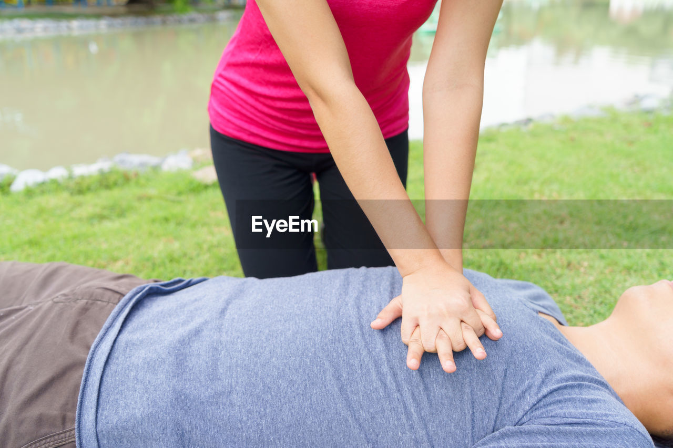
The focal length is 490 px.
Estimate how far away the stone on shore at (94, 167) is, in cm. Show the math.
Endpoints: (71, 172), (113, 163)
Real span ≈ 30.6 cm
Apparent span = √((113 - 71)² + (172 - 163)²) = 43 px
Distance = focal length × real span / apparent span = 490 × 30.6 / 43 = 348.7 cm
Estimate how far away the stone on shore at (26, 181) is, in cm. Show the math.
Endpoints: (10, 187), (45, 174)
Real span ≈ 25.2 cm
Apparent span = √((45 - 10)² + (187 - 174)²) = 37 px
Distance = focal length × real span / apparent span = 490 × 25.2 / 37 = 333.7 cm
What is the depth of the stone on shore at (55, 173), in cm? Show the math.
Endpoints: (45, 175), (69, 172)
Real span ≈ 16.3 cm
Apparent span = √((69 - 45)² + (175 - 172)²) = 24 px
Distance = focal length × real span / apparent span = 490 × 16.3 / 24 = 332.8 cm
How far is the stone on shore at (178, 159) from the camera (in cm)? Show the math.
Endpoints: (160, 164), (192, 160)
Real span ≈ 25.1 cm
Apparent span = √((192 - 160)² + (164 - 160)²) = 32 px
Distance = focal length × real span / apparent span = 490 × 25.1 / 32 = 384.3 cm
